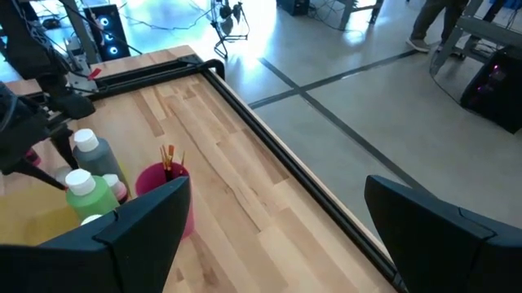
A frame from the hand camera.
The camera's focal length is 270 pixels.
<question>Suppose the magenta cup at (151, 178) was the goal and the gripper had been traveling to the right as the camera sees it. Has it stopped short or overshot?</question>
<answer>overshot</answer>
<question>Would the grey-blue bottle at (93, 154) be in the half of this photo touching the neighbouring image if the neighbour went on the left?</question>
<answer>yes</answer>
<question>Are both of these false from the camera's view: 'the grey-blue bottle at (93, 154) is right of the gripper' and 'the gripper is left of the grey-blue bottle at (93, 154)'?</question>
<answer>yes</answer>
